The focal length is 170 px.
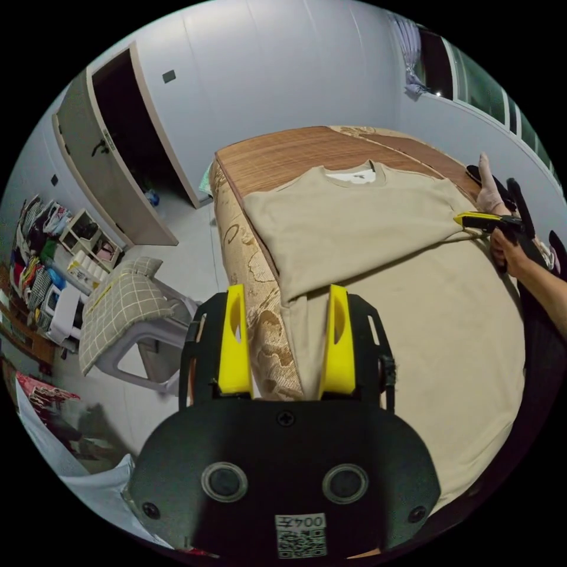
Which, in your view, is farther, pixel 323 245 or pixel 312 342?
pixel 323 245

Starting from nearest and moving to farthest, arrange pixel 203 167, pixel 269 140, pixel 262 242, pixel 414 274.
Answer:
pixel 414 274
pixel 262 242
pixel 269 140
pixel 203 167

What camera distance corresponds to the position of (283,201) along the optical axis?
1.172ft

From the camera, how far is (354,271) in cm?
24.4

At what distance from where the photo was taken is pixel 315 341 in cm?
19.4

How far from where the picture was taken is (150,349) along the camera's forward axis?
2.549ft

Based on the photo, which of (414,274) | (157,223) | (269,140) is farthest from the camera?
(157,223)

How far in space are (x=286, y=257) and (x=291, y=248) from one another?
21 mm

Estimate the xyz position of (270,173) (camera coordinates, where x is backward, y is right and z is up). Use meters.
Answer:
(-0.488, -0.054, 0.393)

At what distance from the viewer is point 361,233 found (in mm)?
283

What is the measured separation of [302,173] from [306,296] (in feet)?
1.469

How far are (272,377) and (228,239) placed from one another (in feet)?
1.038

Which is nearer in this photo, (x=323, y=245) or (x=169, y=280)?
(x=323, y=245)

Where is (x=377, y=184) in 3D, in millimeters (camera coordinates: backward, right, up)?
(-379, 262, 298)

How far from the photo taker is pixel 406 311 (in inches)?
8.01

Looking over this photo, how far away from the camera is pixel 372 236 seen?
275 millimetres

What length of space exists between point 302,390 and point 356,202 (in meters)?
0.379

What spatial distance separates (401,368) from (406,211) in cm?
34.5

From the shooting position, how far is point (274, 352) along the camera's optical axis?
223 mm

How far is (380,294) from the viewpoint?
0.727ft

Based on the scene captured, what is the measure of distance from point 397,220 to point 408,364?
0.281 metres

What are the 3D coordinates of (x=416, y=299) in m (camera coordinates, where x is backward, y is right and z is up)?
(-0.209, 0.199, -0.016)

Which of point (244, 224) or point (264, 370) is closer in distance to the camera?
point (264, 370)
